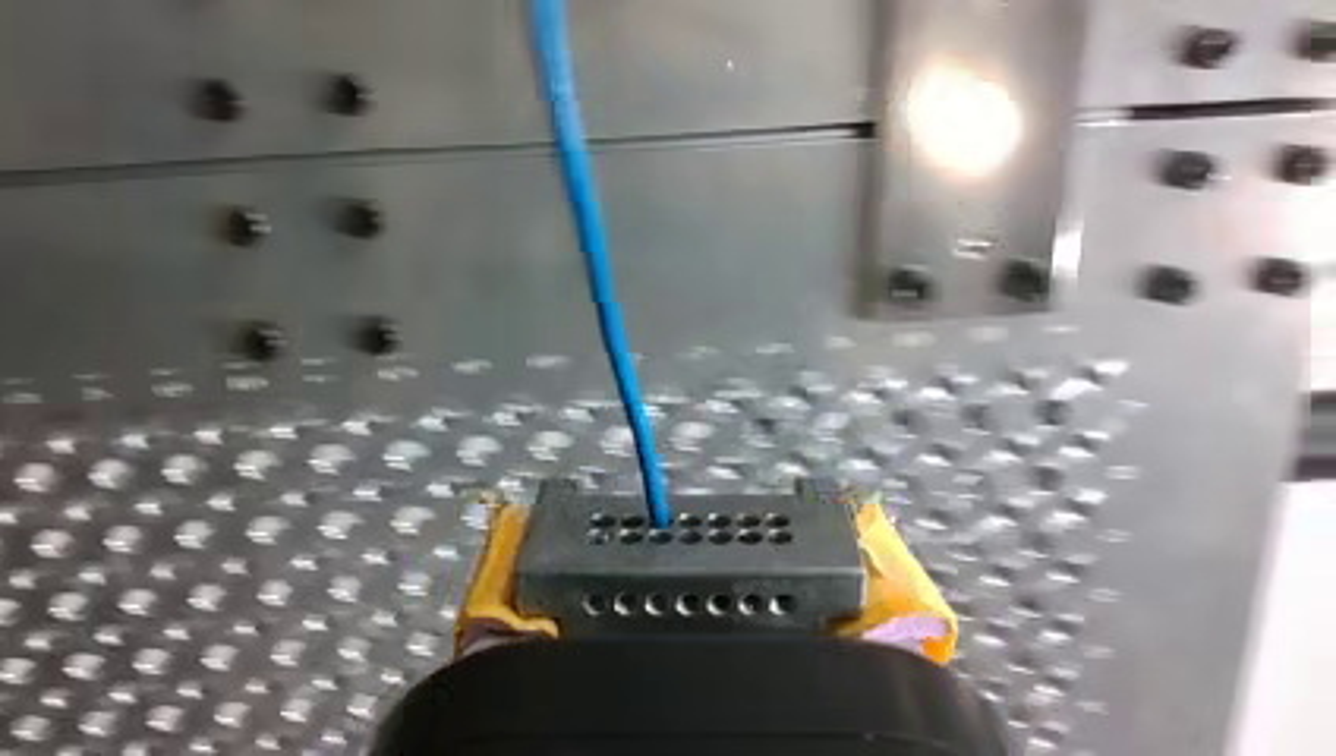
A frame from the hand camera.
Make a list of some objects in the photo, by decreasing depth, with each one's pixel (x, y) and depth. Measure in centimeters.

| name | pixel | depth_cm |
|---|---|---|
| metal plate | [234, 518] | 26.7 |
| black bolt | [1271, 275] | 25.6 |
| black bolt | [1161, 285] | 25.5 |
| black bolt | [376, 335] | 25.1 |
| black bolt | [259, 341] | 25.0 |
| black bolt | [1025, 278] | 24.9 |
| black bolt | [905, 285] | 24.9 |
| black bolt | [1306, 165] | 24.6 |
| black bolt | [1176, 168] | 24.5 |
| black bolt | [241, 225] | 24.1 |
| black bolt | [360, 218] | 24.1 |
| metal plate | [978, 118] | 23.6 |
| black bolt | [1202, 48] | 23.6 |
| metal plate | [1135, 45] | 23.5 |
| black bolt | [351, 96] | 23.2 |
| black bolt | [212, 99] | 23.1 |
| metal plate | [89, 83] | 22.9 |

